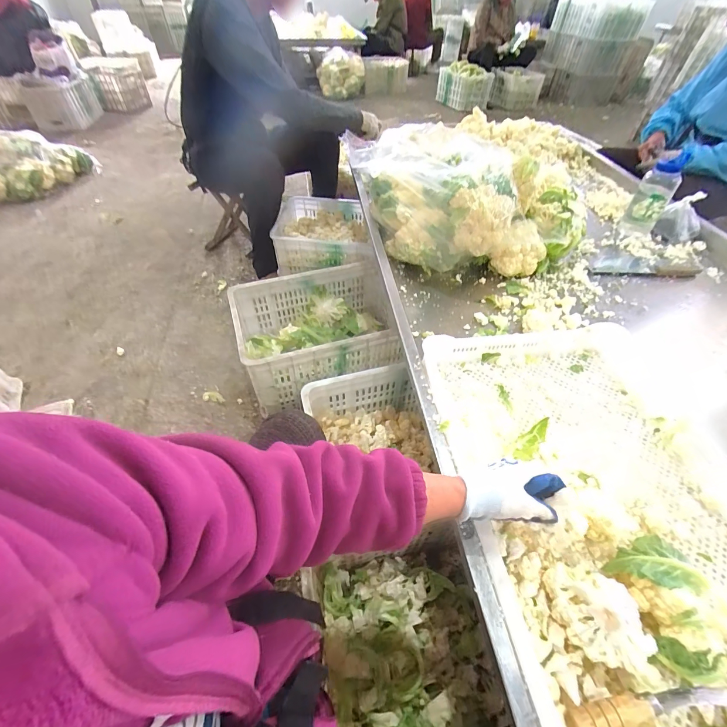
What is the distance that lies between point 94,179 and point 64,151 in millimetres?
171

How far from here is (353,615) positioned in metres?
0.646

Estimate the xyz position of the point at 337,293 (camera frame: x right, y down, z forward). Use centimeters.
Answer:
(-9.1, -24.5, 118.6)

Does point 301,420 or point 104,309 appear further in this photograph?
point 104,309

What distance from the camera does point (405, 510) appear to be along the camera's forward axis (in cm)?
35.8

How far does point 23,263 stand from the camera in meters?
1.596

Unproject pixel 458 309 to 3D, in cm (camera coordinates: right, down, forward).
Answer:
(22.8, -12.9, 81.8)

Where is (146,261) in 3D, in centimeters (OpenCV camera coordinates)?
(-102.0, -48.2, 159.8)

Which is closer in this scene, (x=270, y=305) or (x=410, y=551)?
(x=410, y=551)

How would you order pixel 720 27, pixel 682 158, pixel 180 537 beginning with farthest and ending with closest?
pixel 720 27
pixel 682 158
pixel 180 537

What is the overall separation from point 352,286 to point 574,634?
102.3cm

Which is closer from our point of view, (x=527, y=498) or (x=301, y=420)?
(x=527, y=498)

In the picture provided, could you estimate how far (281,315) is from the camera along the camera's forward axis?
1.179 meters

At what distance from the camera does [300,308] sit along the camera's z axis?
1184 millimetres

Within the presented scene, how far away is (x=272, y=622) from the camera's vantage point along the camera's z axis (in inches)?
13.67

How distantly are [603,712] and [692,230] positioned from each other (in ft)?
3.936

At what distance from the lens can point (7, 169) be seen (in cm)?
169.9

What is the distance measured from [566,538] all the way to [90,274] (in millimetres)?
1935

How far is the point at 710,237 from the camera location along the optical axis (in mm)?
955

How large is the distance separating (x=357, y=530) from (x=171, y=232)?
1838 mm

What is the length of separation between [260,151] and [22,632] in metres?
1.417

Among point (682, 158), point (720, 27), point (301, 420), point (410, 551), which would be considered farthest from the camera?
point (720, 27)

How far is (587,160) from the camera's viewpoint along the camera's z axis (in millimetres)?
1291
